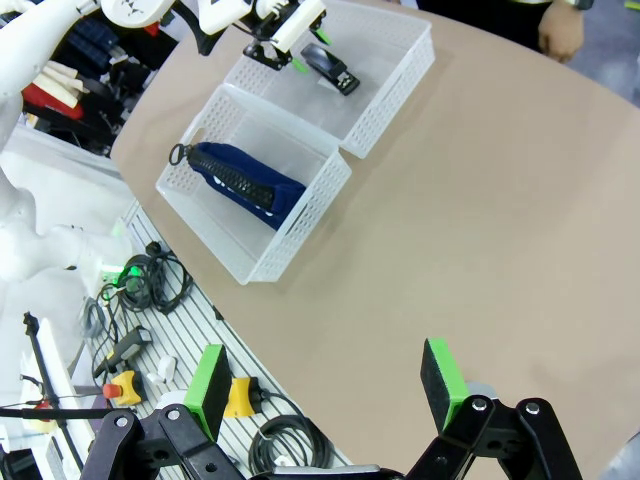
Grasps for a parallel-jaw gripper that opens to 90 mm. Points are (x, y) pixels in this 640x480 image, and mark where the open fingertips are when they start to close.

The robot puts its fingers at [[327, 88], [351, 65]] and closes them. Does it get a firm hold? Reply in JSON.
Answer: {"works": true}

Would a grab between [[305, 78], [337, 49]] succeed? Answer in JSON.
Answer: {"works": true}

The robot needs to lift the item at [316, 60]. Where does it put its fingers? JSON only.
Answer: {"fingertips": [[312, 83], [344, 55]]}

